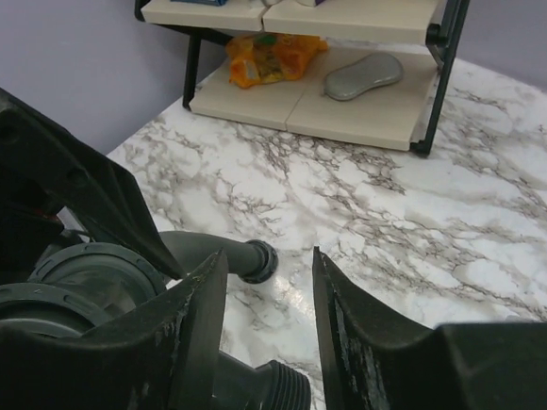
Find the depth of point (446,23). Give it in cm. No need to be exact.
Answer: 44
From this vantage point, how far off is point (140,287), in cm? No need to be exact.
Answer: 18
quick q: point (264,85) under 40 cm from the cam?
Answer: no
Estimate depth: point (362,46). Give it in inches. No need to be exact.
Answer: 31
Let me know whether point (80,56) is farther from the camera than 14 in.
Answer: yes
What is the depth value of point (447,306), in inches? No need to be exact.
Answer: 19
